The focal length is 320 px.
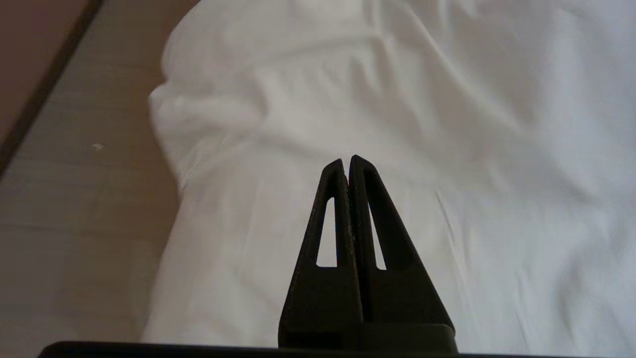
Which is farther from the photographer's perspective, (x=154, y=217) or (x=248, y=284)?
(x=154, y=217)

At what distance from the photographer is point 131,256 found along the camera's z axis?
82.0 centimetres

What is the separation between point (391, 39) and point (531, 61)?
13.3 cm

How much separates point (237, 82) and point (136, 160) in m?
0.738

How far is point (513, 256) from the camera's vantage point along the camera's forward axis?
1.050 ft

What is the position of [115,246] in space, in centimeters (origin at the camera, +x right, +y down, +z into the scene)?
(-51.7, 16.0, 82.6)

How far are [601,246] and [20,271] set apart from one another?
3.663 feet

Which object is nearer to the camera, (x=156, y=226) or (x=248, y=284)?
(x=248, y=284)

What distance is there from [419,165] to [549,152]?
0.119 metres

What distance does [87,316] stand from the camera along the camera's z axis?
756 millimetres

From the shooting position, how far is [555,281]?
31.2cm

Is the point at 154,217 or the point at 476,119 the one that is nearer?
the point at 476,119

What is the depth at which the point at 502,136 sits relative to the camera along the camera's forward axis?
306mm

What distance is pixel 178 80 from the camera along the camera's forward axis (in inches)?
14.14

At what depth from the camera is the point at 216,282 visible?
0.287 m

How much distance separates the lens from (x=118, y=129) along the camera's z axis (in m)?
0.969

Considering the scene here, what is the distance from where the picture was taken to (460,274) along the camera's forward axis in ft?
1.005

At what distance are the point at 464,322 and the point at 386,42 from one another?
0.934ft

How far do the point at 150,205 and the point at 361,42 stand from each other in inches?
30.09

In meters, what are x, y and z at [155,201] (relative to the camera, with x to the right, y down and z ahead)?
(-0.445, 0.046, 0.888)

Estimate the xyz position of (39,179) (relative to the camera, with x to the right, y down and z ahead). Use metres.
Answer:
(-0.756, -0.012, 0.877)
